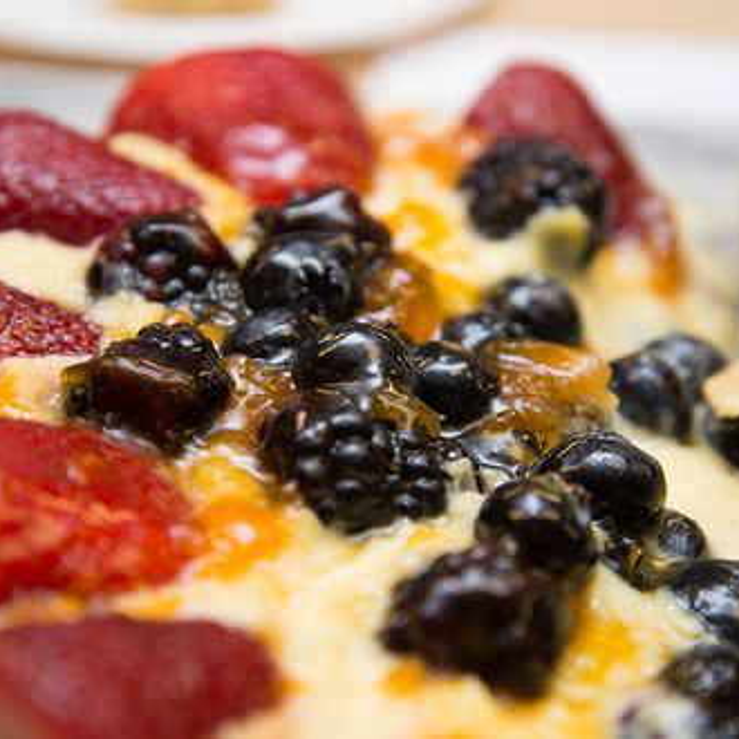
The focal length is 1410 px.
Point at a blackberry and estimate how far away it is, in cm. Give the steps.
Position in the image: (352, 462)
Opposite edges: (263, 426), (444, 498)
Apparent size = √((444 − 263)² + (498 − 426)²) = 195 px
Real size ≈ 2.1 cm
Distance = focal length × real size ÷ apparent size = 1410 × 2.1 ÷ 195 = 15.2 cm
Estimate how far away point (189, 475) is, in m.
0.16
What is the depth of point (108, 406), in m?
0.16
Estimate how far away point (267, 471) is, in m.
0.16
